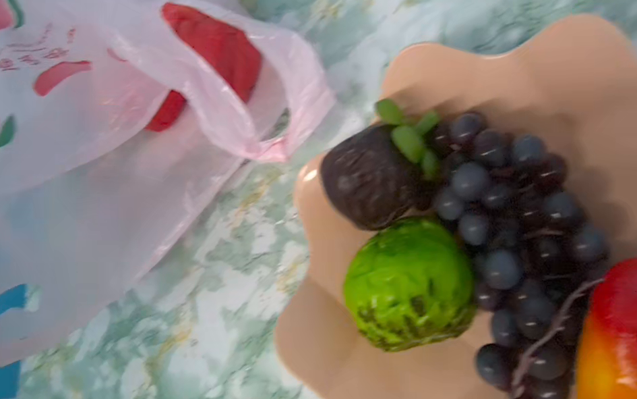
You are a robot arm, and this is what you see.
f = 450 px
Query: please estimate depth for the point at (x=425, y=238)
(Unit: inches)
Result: 9 inches.
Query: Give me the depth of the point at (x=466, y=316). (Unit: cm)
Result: Roughly 23 centimetres from the viewpoint.
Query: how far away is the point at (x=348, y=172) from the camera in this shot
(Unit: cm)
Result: It's 24 centimetres away.
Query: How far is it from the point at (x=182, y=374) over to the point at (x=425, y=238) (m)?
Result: The distance is about 0.30 metres.
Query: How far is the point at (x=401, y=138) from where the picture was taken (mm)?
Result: Roughly 230 millimetres.
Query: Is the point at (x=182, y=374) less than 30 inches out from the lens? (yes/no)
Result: yes
